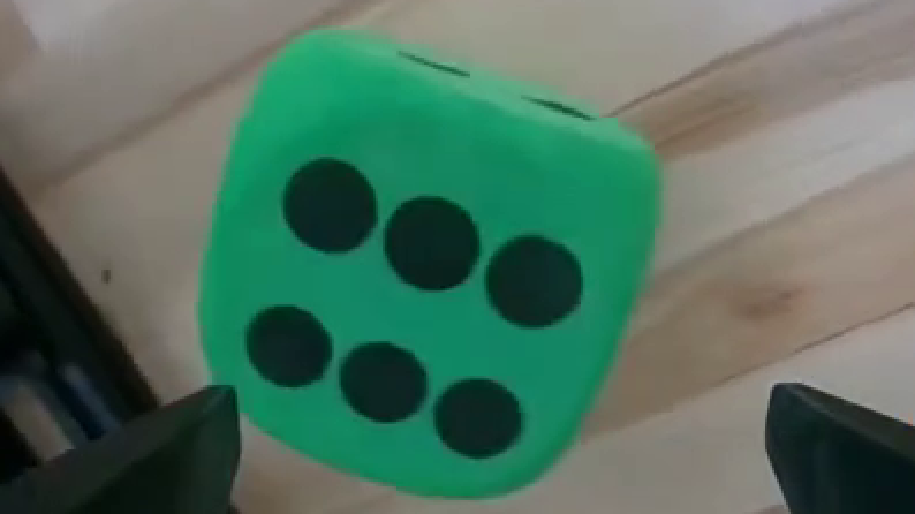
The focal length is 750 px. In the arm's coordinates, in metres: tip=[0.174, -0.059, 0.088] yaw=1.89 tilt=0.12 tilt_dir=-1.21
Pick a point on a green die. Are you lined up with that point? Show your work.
Green die: at (436, 217)
Where the gripper would land: (515, 336)
Offset right in the picture ≈ -0.014 m
Offset up in the picture ≈ 0.021 m
Picture right, in the arm's axes = (cos(yaw), sin(yaw)) = (cos(1.89), sin(1.89)) = (-0.314, 0.949)
Picture up, in the arm's axes = (-sin(yaw), cos(yaw)) = (-0.949, -0.314)
Move = offset right × picture right + offset up × picture up = -0.014 × (-0.314, 0.949) + 0.021 × (-0.949, -0.314) = (-0.016, -0.020) m
New position = tip + move = (0.174, -0.059) + (-0.016, -0.020) = (0.158, -0.079) m
Length of the move = √((-0.016)² + (-0.020)²) = 0.026 m
Lined up (within 0.02 m)? 0.026 ≥ 0.02, so no
